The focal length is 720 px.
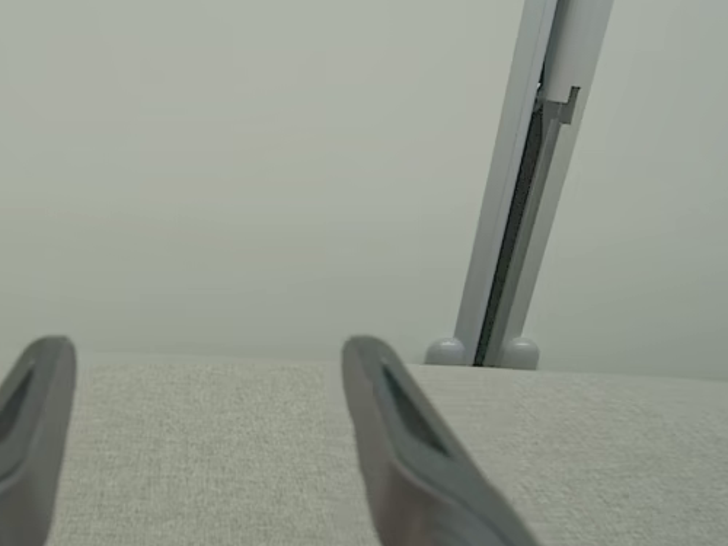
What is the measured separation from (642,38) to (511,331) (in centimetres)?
31.2

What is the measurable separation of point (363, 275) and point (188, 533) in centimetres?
48.5

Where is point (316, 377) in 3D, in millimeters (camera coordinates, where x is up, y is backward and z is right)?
(-62, -416, -28)

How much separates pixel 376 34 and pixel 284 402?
0.398 metres

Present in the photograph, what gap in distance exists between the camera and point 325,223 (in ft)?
2.336

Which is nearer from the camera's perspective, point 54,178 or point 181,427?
point 181,427

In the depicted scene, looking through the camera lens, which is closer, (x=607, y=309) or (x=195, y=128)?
(x=195, y=128)

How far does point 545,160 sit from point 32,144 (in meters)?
0.499

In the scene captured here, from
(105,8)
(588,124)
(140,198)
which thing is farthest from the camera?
(588,124)

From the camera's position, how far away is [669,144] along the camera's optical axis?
0.757 meters

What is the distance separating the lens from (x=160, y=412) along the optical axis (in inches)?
13.99

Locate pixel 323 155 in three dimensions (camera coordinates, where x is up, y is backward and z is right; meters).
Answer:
(0.112, -0.688, -0.040)

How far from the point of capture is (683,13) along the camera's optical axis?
2.333 ft

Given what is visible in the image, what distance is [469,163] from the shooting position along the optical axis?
0.718 m

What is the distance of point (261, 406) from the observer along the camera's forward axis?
0.376 metres

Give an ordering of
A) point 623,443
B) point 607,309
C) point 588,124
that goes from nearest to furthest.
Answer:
point 623,443 < point 588,124 < point 607,309

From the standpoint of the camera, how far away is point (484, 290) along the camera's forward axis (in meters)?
0.779

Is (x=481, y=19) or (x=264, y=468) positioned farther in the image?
(x=481, y=19)

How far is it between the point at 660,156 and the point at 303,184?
352 mm

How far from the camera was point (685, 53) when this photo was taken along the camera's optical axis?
0.726 m

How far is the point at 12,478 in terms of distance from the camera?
2.84 inches

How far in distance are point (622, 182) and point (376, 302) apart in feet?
0.882

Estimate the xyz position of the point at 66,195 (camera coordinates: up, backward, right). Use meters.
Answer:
(0.075, -0.650, -0.286)
